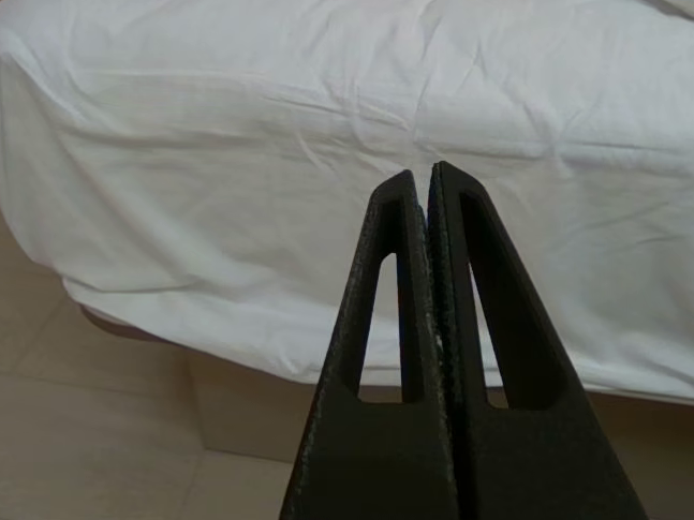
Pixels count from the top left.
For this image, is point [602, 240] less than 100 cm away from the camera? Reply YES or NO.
YES
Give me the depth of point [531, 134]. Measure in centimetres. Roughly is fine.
49 cm
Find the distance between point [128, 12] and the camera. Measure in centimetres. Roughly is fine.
56 cm
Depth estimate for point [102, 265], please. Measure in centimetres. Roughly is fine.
63 cm
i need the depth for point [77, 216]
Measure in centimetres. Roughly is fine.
61 cm
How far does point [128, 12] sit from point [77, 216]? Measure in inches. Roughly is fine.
7 in
